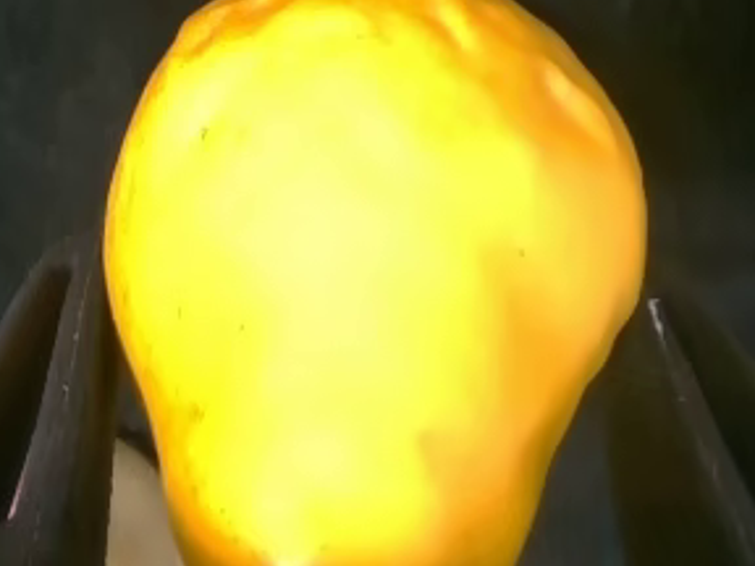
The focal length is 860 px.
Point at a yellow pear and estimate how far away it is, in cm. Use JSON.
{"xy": [373, 250], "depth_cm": 8.8}
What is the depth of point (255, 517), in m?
0.087
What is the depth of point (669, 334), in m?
0.108
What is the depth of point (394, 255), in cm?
8.8
